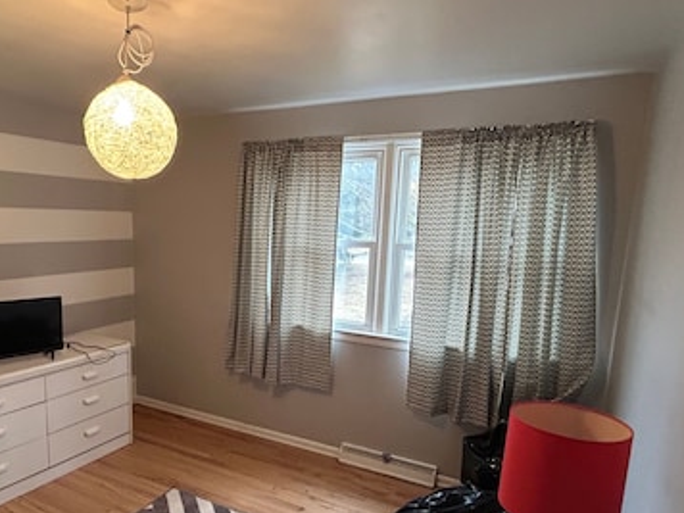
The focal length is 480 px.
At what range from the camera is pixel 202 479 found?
8.79 ft

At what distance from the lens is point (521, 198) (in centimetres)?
272

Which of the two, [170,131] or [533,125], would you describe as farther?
[533,125]

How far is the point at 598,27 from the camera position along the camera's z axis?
204 centimetres

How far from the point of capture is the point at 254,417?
132 inches

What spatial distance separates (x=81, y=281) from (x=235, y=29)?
2228 millimetres

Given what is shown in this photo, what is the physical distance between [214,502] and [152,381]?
5.06 ft

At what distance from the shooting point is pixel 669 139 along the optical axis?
214 centimetres

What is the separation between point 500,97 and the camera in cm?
282

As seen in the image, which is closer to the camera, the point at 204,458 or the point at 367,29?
the point at 367,29

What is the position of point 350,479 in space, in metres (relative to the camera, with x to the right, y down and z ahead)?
(0.03, 1.39, 2.88)

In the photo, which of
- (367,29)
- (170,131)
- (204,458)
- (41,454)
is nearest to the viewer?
(170,131)

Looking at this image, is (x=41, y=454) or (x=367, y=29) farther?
(x=41, y=454)

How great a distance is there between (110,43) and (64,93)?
0.98 m

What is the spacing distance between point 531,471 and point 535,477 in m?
0.01

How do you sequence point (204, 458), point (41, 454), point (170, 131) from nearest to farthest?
1. point (170, 131)
2. point (41, 454)
3. point (204, 458)

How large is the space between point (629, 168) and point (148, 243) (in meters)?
3.07

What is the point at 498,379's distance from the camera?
2.72 metres

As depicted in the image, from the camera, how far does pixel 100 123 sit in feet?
5.01

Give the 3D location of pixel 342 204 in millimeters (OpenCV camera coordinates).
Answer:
(-32, -315, 3164)

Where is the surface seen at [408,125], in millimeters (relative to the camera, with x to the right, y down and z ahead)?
(340, -736, 2976)

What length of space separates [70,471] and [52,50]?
7.62 feet

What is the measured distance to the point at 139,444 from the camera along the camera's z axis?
9.93 ft
